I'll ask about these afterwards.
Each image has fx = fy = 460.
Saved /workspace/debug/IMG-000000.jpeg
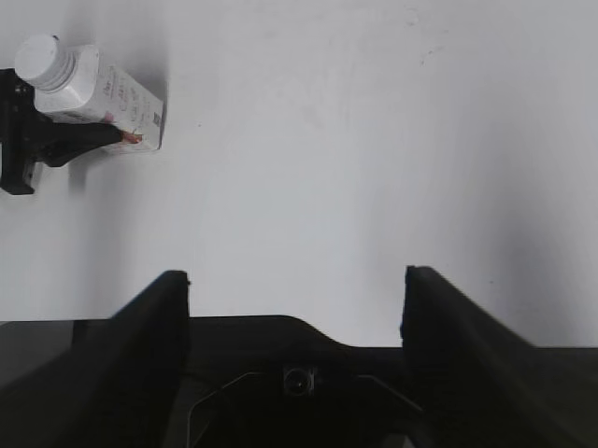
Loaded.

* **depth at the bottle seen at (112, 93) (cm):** 37
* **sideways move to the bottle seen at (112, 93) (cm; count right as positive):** -14
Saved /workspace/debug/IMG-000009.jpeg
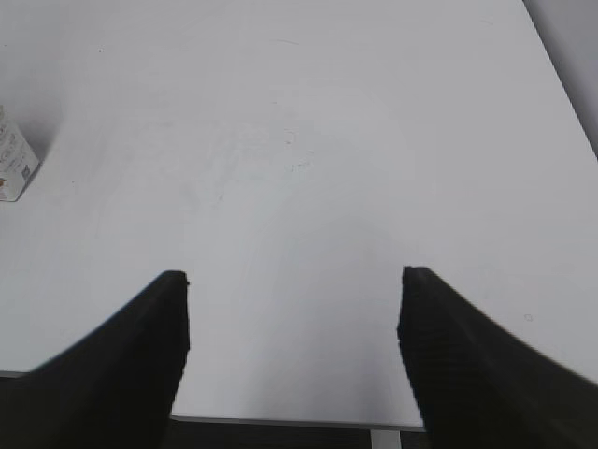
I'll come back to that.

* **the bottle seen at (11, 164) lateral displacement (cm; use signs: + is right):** -24
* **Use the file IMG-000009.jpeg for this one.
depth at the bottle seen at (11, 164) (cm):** 40
